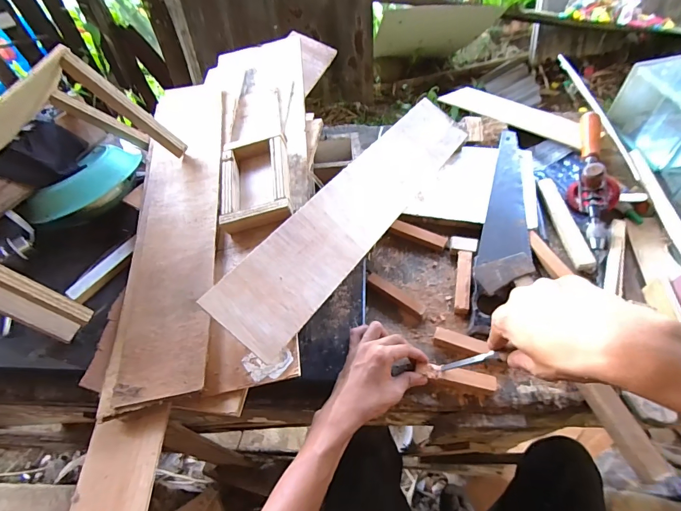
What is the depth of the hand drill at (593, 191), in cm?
63.7
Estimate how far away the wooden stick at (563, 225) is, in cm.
62.4
